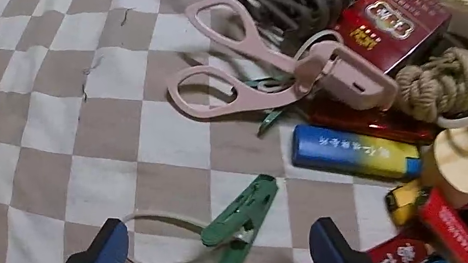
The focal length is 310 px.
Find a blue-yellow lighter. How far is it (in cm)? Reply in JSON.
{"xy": [356, 153], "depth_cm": 15.6}
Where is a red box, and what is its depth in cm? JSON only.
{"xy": [394, 24], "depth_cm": 16.7}
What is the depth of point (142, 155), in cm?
16.2
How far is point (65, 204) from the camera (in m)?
0.150
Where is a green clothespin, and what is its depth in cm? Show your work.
Location: (242, 226)
Edge pixels: (219, 213), (258, 231)
Apparent span = √((258 - 219)² + (231 - 213)²) = 43 px
Physical span ≈ 2.1 cm
Distance from the camera = focal length × physical span / apparent span = 310 × 2.1 / 43 = 15.1 cm
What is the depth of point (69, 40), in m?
0.195
